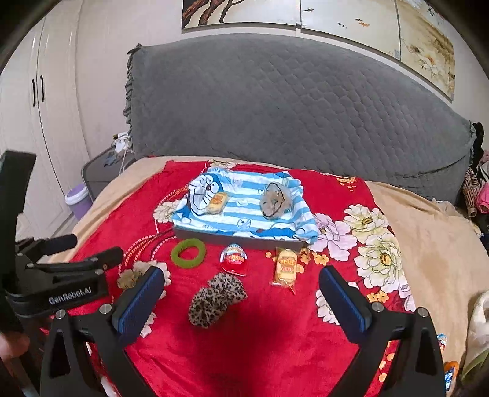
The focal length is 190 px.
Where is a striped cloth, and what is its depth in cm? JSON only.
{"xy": [241, 218], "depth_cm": 48.9}
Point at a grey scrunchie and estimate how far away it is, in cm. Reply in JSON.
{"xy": [209, 304], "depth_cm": 28.9}
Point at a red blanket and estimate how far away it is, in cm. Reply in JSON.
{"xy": [279, 342], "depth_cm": 25.2}
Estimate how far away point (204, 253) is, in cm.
39.4
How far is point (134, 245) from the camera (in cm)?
39.2
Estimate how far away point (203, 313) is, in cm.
27.3
